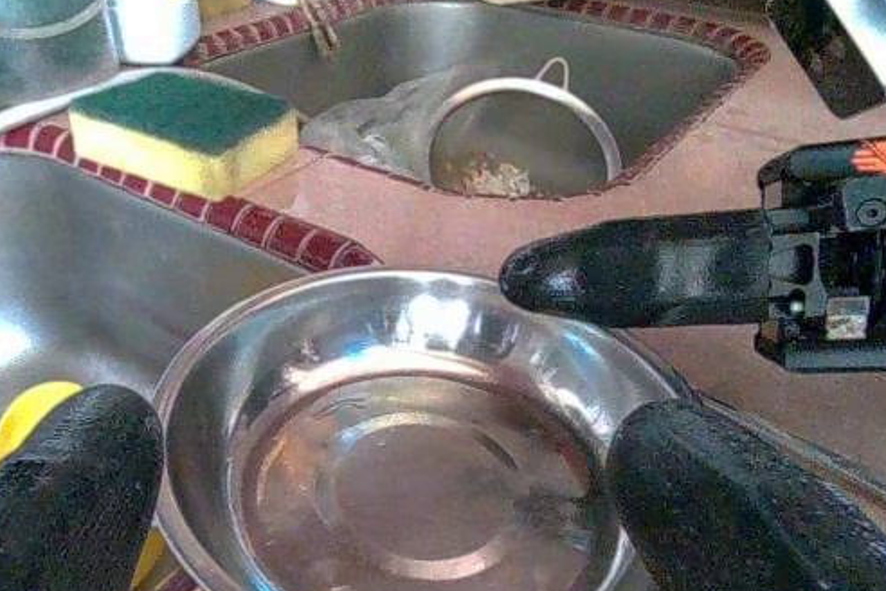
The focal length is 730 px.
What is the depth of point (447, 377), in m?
0.24
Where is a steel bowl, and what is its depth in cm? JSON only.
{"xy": [389, 436], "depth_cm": 22.3}
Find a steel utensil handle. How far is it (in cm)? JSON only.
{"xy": [778, 579], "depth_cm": 6.9}
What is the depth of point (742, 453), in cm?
8.0
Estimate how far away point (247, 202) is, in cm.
34.2
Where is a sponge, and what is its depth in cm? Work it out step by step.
Pixel: (197, 134)
Edge pixels: (76, 100), (284, 159)
Apparent size = √((284 − 76)² + (159 − 100)²) = 216 px
True size ≈ 10.7 cm
Depth = focal length × true size / apparent size = 730 × 10.7 / 216 = 36.2 cm
